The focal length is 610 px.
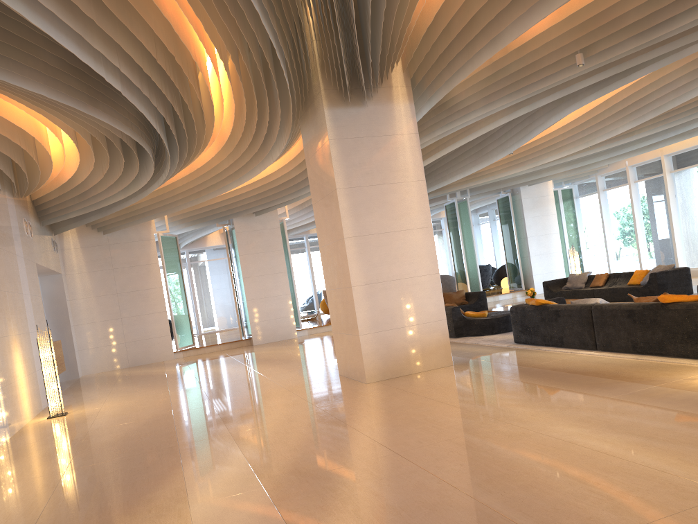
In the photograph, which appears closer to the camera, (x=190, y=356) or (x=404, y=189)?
(x=404, y=189)

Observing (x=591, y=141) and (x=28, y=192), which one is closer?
(x=28, y=192)

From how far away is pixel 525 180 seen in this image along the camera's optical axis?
729 inches

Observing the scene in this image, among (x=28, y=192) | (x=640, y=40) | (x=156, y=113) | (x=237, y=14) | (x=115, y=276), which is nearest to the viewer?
(x=237, y=14)

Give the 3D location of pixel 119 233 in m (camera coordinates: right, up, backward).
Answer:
(-6.00, 0.74, -16.37)

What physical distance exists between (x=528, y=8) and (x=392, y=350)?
4.21m

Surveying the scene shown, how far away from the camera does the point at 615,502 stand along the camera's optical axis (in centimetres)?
300

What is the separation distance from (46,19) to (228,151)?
608 centimetres

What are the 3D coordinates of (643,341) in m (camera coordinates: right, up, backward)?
(3.24, -0.87, -6.60)

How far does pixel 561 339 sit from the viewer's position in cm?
800

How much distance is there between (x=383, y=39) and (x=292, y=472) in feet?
16.1

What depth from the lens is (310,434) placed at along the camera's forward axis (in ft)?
18.0

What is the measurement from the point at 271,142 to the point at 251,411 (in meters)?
4.40

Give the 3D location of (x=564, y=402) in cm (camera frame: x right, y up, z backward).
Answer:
(187, -121, -519)

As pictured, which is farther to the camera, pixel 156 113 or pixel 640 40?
pixel 156 113

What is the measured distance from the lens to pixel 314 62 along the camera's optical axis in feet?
25.8

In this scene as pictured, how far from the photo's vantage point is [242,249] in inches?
669

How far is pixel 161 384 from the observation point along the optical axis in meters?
11.2

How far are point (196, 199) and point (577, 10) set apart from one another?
8923 mm

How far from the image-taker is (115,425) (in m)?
7.60

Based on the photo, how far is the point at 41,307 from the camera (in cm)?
1176

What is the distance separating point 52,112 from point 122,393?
520 cm

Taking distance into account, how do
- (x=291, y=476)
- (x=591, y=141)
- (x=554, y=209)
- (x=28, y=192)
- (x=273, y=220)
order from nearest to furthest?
(x=291, y=476), (x=28, y=192), (x=591, y=141), (x=273, y=220), (x=554, y=209)
